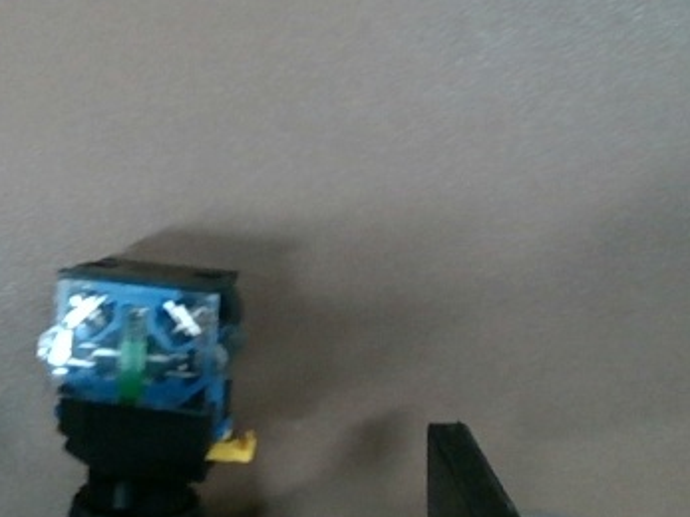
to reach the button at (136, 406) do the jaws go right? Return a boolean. False
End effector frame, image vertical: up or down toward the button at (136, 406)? Up
